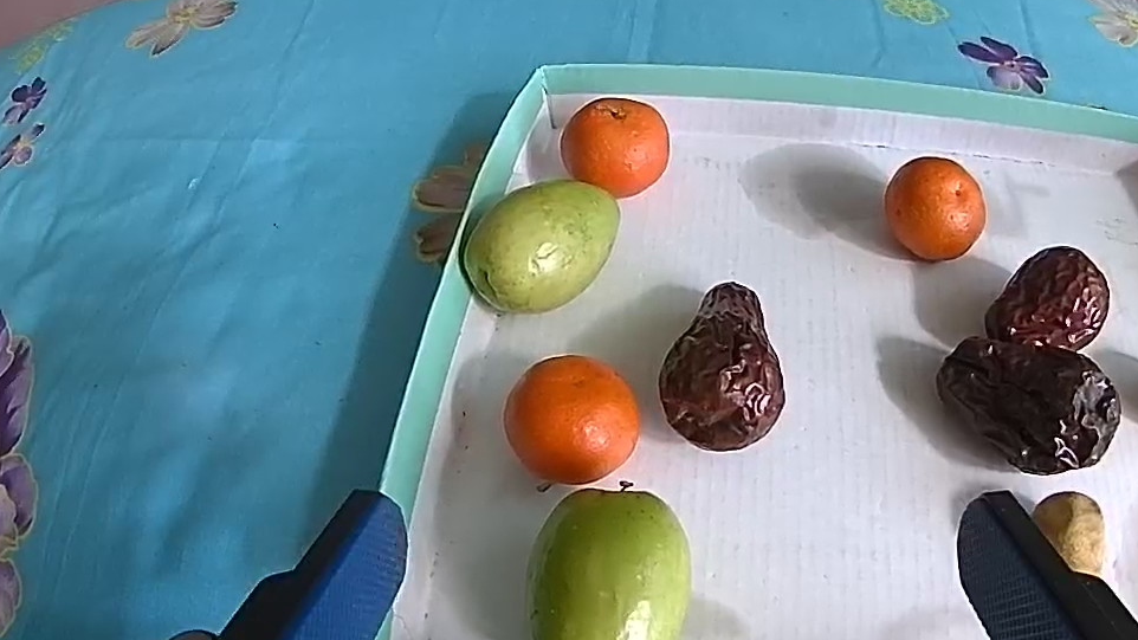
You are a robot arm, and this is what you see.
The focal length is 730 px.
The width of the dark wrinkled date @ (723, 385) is 3.2 cm.
